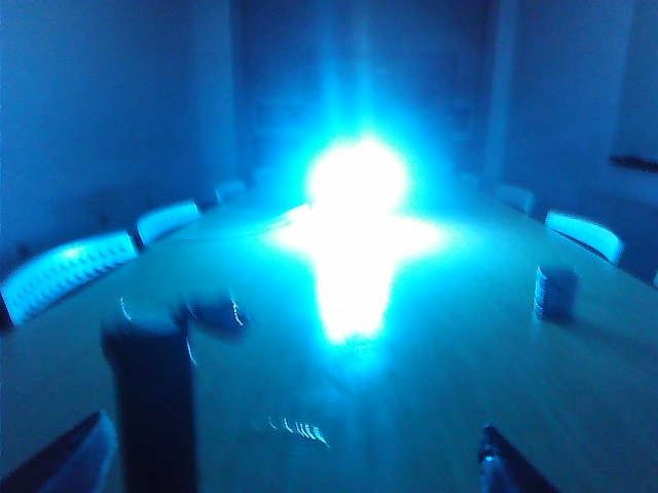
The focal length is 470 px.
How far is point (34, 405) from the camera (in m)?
0.647
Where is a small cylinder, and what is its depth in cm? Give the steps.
Location: (555, 293)
Endpoints: (554, 322), (557, 268)
Size in the image = √((557 - 554)² + (322 - 268)²) = 54 px
Real size ≈ 10.3 cm
Distance = focal length × real size / size in the image = 470 × 10.3 / 54 = 89.6 cm
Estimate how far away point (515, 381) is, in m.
0.671
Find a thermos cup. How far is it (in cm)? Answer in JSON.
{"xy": [155, 406], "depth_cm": 38.7}
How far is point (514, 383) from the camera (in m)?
0.668
